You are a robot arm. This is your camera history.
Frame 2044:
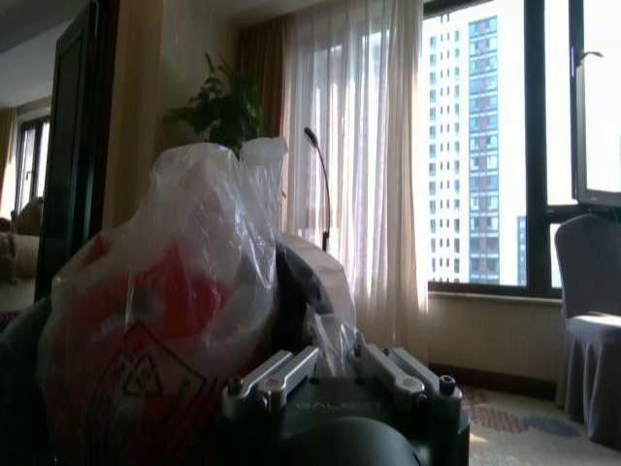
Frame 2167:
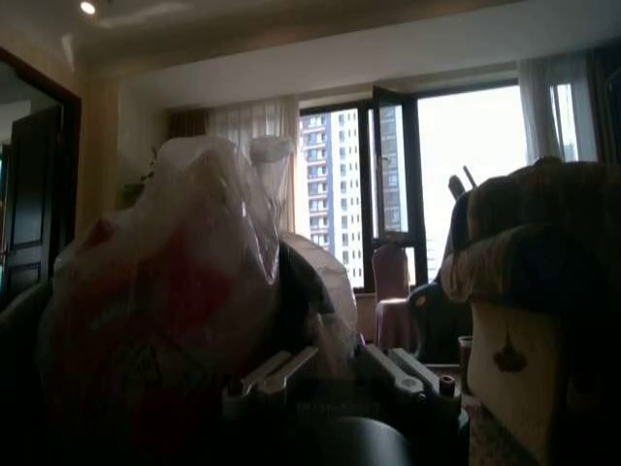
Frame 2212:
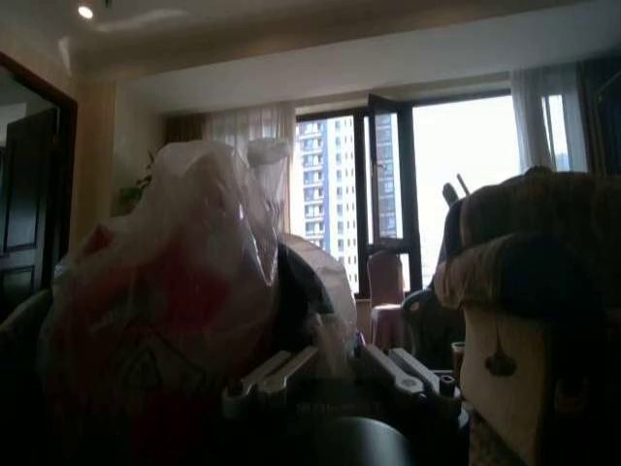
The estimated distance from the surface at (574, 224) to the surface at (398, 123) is 2.67 meters.
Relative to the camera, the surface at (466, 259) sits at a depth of 1.32 meters.
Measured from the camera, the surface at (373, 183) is 3.59 meters away.
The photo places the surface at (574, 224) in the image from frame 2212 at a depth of 1.46 meters.
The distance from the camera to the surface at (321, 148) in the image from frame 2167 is 3.87 meters.
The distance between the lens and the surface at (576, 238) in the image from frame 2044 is 1.90 meters.
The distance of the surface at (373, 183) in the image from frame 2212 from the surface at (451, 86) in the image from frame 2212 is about 1.28 meters.
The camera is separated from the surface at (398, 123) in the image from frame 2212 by 3.91 meters.
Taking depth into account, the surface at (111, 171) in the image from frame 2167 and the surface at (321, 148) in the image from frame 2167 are 2.28 meters apart.
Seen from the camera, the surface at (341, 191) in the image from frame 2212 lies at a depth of 3.95 meters.
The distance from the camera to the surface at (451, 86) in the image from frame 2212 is 3.67 meters.
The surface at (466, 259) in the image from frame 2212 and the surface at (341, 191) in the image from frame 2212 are 2.70 meters apart.
